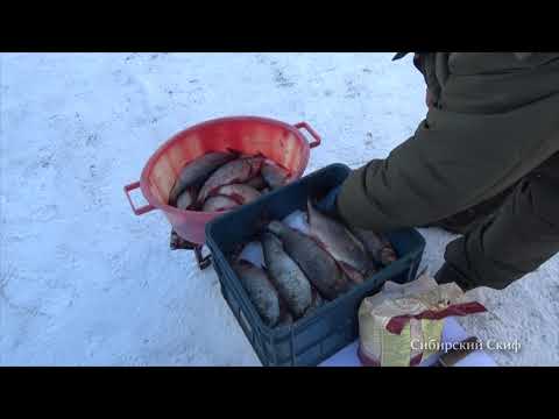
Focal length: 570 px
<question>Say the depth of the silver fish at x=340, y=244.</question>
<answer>148 centimeters</answer>
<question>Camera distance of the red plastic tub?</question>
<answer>177 centimeters</answer>
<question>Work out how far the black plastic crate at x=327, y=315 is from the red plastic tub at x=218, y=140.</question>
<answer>72 centimeters</answer>
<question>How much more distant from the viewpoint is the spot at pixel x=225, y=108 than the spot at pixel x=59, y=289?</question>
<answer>60 centimeters</answer>
